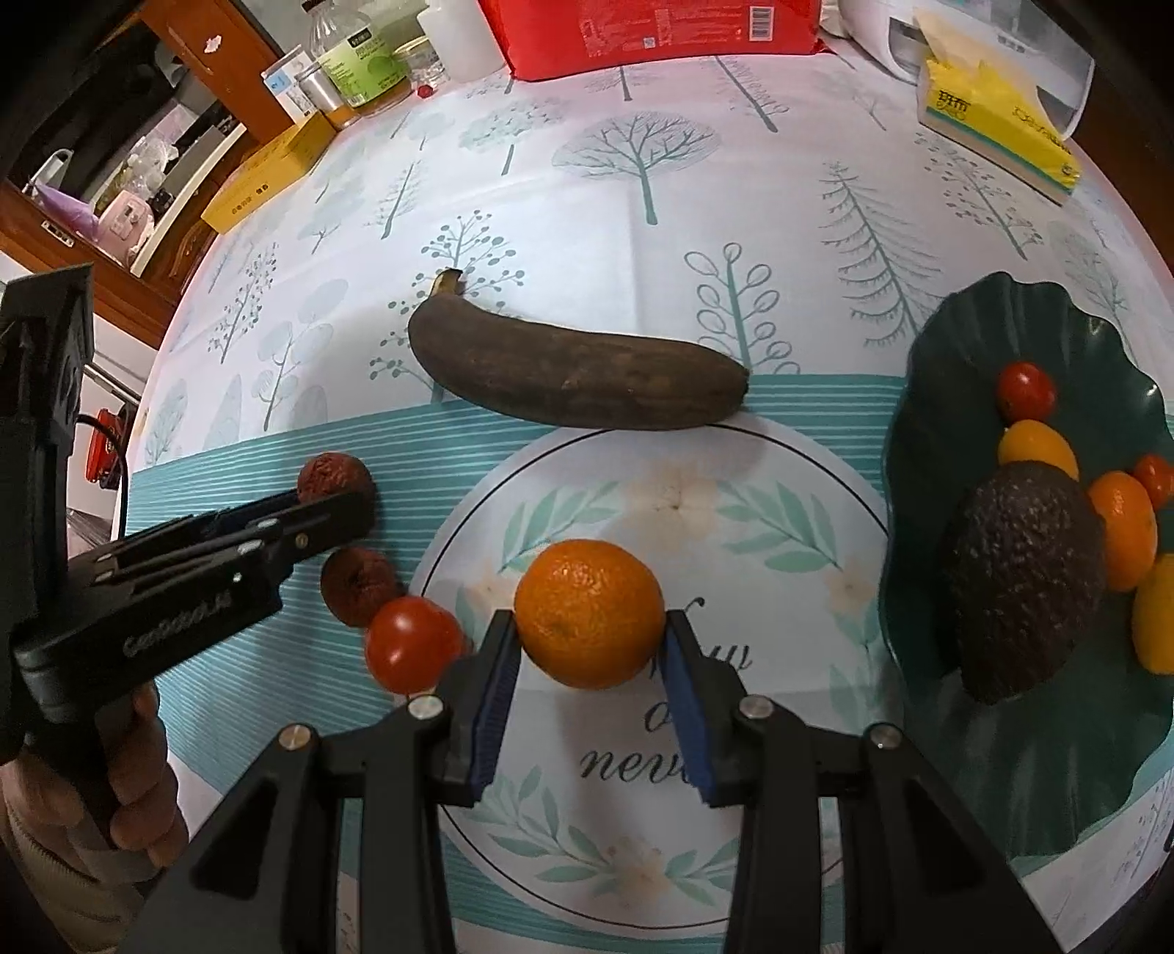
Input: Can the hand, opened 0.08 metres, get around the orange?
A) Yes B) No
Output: A) Yes
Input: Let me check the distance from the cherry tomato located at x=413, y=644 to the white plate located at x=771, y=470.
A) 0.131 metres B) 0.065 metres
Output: A) 0.131 metres
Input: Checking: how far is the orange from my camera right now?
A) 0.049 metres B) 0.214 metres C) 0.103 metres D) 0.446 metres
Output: C) 0.103 metres
